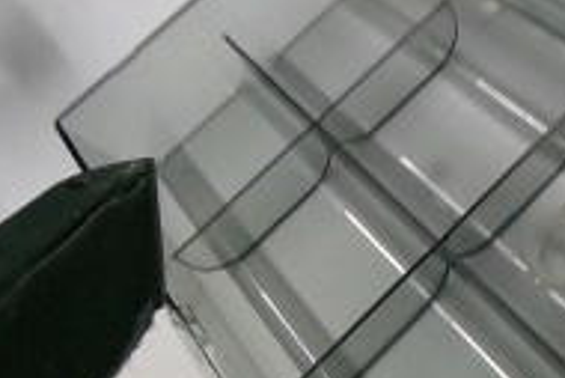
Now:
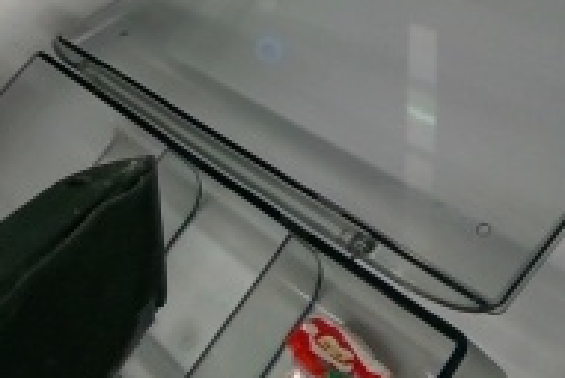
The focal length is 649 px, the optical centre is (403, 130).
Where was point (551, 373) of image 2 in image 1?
out of view
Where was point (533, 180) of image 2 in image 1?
out of view
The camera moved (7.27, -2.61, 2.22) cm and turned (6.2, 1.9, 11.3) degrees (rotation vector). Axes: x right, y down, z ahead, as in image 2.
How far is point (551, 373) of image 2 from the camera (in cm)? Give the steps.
In image 1: out of view, so can't triangulate
Depth by eye ≈ 14.5 cm
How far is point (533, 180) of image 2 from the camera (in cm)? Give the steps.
In image 1: out of view, so can't triangulate
Depth by eye ≈ 17.1 cm
